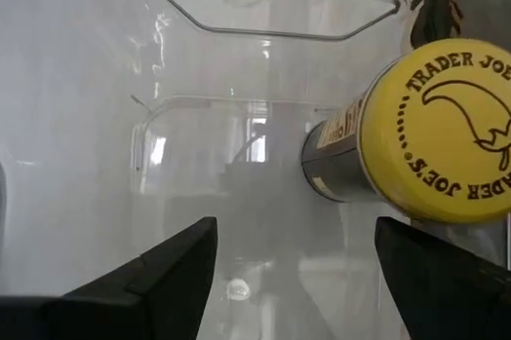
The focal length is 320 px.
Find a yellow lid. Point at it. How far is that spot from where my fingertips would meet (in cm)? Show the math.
Where the fingertips would meet: pixel (298, 229), depth ≈ 11.0 cm
Yellow lid: pixel (457, 128), depth ≈ 7.4 cm
Ahead = object depth - fingertip depth = 7.4 - 11.0 = -3.6 cm
Right of the fingertips ≈ 3.4 cm
Down from the fingertips ≈ -3.0 cm
Total distance = √(ahead² + right² + down²) = √((-3.6)² + 3.4² + (-3.0)²) = 5.8 cm
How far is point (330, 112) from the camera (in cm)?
19.2
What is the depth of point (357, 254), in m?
0.19
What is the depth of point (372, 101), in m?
0.08
